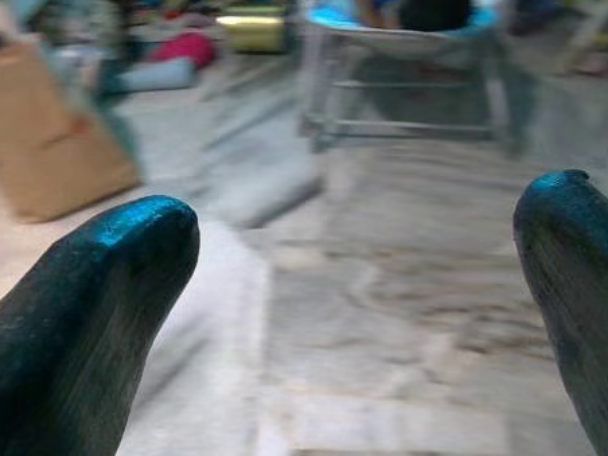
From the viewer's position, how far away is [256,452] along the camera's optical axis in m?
0.85

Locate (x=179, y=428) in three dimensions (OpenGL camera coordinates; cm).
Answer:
(-19.5, -31.4, -87.5)

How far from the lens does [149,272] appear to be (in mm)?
84

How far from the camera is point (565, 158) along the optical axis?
1.21 m

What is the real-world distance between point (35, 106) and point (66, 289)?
3.701 feet

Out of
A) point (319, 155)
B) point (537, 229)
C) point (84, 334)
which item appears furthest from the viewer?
point (319, 155)

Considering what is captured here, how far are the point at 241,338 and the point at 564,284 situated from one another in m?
0.91

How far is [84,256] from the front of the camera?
7.3 cm

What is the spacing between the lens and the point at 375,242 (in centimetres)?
108.6

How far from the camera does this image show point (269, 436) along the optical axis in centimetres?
85.9

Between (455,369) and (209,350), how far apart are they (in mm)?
415

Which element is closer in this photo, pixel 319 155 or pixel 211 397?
pixel 211 397

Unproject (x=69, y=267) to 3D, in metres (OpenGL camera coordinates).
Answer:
(-0.030, -0.005, -0.071)

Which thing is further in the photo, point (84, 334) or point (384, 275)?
point (384, 275)

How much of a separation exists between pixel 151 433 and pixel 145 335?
2.844 feet

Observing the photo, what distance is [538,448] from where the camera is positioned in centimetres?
82.6

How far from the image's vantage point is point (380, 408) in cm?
87.3

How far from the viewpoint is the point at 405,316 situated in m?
0.97

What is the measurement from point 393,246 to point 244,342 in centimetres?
34.2

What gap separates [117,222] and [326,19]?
42.48 inches

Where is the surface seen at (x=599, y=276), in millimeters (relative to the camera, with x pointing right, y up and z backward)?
(41, -7, -76)

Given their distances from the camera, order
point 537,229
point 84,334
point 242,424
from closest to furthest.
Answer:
1. point 84,334
2. point 537,229
3. point 242,424

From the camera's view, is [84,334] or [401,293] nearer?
[84,334]
